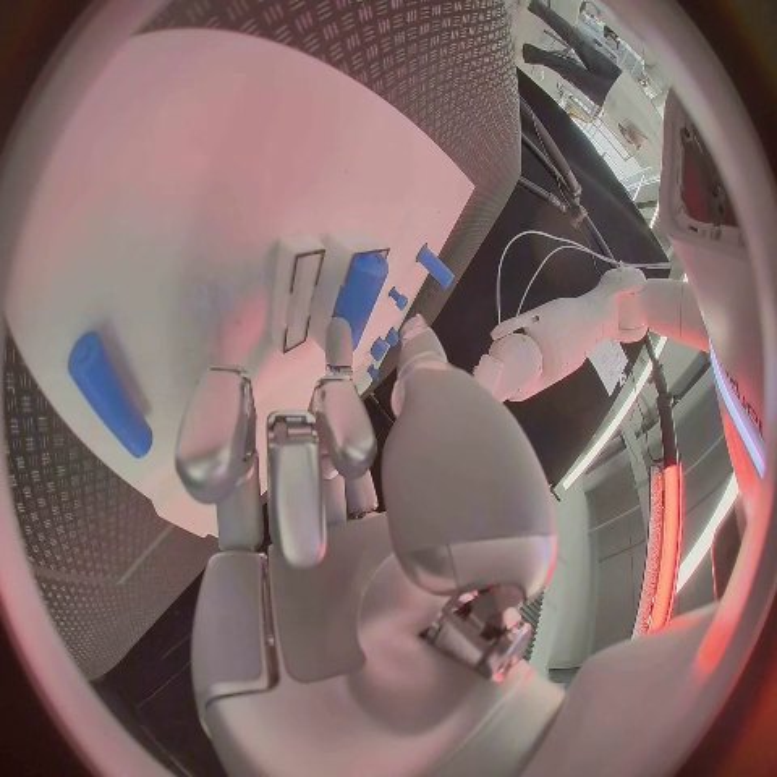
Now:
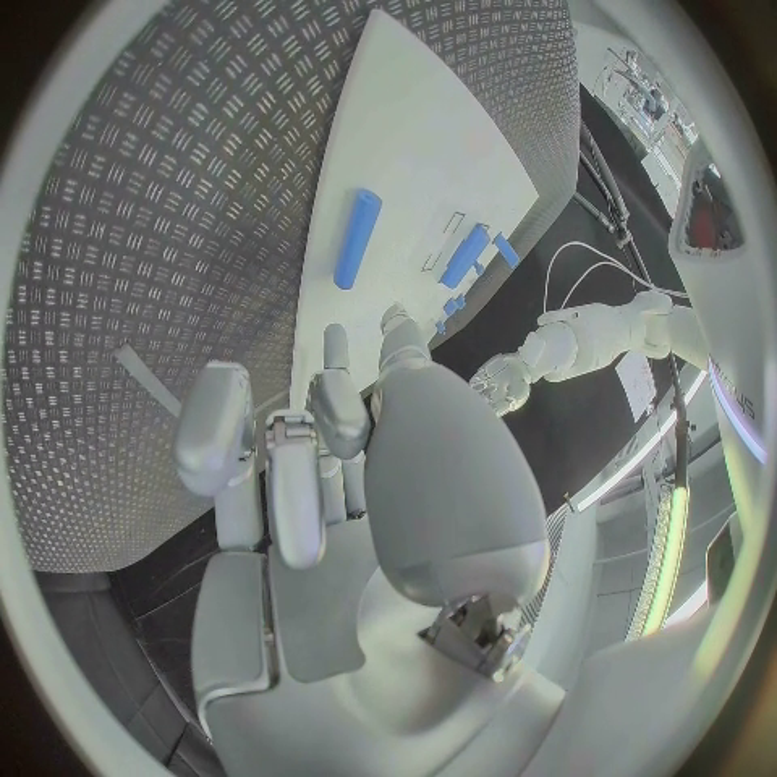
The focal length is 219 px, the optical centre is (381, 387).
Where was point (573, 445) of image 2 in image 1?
[549, 438]
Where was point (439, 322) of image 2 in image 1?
[371, 368]
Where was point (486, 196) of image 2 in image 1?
[380, 203]
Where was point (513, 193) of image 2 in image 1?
[434, 188]
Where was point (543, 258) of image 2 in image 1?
[492, 255]
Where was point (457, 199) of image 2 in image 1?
[312, 228]
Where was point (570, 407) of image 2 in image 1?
[540, 400]
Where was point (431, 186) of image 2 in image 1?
[231, 235]
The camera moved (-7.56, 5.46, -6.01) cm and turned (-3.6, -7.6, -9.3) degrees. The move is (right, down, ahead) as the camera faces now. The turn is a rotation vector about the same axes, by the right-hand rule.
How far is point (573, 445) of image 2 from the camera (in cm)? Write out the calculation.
Same point in image 1: (549, 438)
Lens distortion: too large to triangulate
Depth ~ 88.0 cm
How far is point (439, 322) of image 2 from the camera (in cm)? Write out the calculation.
Same point in image 1: (371, 368)
Lens distortion: too large to triangulate
Depth ~ 39.8 cm
